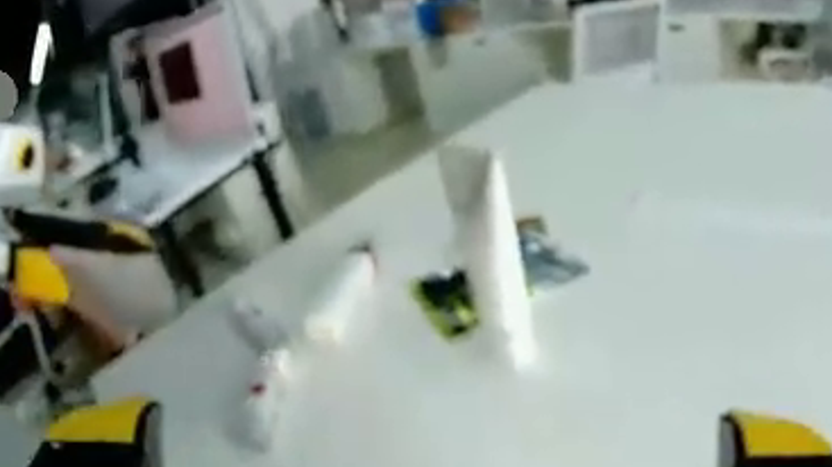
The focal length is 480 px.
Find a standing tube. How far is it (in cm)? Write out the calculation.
Location: (490, 252)
Opposite edges: (461, 261), (521, 248)
Apparent span = √((521 − 461)² + (261 − 248)²) = 61 px
Actual span ≈ 4.6 cm
Depth = focal length × actual span ÷ apparent span = 480 × 4.6 ÷ 61 = 36.2 cm
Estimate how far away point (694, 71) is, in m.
2.085
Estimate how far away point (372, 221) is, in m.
0.701
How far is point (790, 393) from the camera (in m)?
0.254
